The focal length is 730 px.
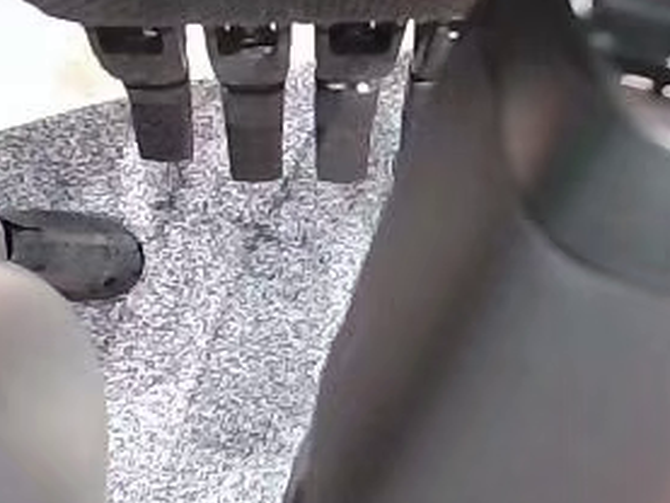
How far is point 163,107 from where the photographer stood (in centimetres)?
15.2

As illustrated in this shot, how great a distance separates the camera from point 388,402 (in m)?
0.07

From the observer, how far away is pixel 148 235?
56.0 cm

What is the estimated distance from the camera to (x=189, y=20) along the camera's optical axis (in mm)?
82

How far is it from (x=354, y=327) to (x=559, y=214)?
0.03 meters

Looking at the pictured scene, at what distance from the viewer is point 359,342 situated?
0.227 feet

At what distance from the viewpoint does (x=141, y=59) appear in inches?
4.98

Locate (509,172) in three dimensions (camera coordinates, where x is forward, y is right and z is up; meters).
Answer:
(0.053, 0.012, 0.006)

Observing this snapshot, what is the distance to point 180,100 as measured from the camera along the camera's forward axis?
0.15 metres

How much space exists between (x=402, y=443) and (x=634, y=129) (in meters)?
0.03

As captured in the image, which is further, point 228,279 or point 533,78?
point 228,279

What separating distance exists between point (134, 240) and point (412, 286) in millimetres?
511

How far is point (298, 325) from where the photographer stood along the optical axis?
0.61m

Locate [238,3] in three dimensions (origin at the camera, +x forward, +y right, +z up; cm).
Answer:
(7.5, -1.0, 2.6)

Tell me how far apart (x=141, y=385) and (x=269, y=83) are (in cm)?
46.3

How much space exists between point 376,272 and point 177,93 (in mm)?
94

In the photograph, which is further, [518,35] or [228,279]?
[228,279]

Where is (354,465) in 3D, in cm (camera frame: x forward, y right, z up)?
(7.0, 0.2, -2.0)

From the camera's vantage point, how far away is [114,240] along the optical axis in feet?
1.75

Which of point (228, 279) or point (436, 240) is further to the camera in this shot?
point (228, 279)
